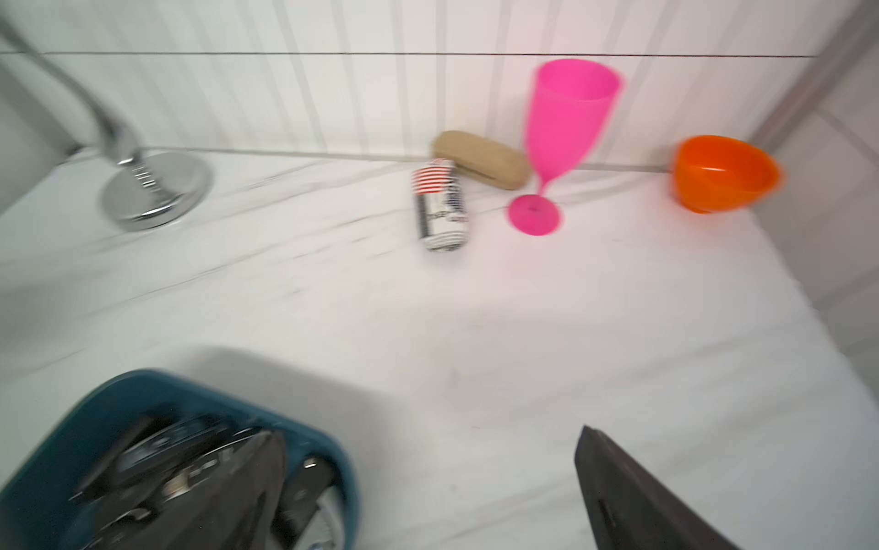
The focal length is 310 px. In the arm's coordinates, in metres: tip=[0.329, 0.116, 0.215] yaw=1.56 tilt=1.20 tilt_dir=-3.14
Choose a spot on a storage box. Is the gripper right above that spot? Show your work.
Storage box: pixel (80, 433)
Where the gripper would land: (437, 524)
Offset right in the image ≈ -0.284 m
Offset up in the image ≈ 0.046 m
Image right, in the arm's axes = (cos(yaw), sin(yaw)) = (cos(1.56), sin(1.56)) = (0.011, 1.000)
Image up, in the arm's axes = (-sin(yaw), cos(yaw)) = (-1.000, 0.011)
Move = offset right × image right + offset up × image up = -0.284 × (0.011, 1.000) + 0.046 × (-1.000, 0.011) = (-0.049, -0.283) m
New position = tip + move = (0.329, 0.116) + (-0.049, -0.283) = (0.280, -0.167) m
Distance to move = √((-0.049)² + (-0.283)²) = 0.287 m
Lined up (within 0.02 m)? 0.287 ≥ 0.02, so no
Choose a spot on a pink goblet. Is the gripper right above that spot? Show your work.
Pink goblet: pixel (566, 119)
Where the gripper would land: (437, 524)
Offset right in the image ≈ 0.129 m
Offset up in the image ≈ 0.283 m
Image right, in the arm's axes = (cos(yaw), sin(yaw)) = (cos(1.56), sin(1.56)) = (0.011, 1.000)
Image up, in the arm's axes = (-sin(yaw), cos(yaw)) = (-1.000, 0.011)
Move = offset right × image right + offset up × image up = 0.129 × (0.011, 1.000) + 0.283 × (-1.000, 0.011) = (-0.282, 0.132) m
New position = tip + move = (0.329, 0.116) + (-0.282, 0.132) = (0.047, 0.248) m
Distance to move = √((-0.282)² + 0.132²) = 0.311 m
Lined up (within 0.02 m)? 0.311 ≥ 0.02, so no
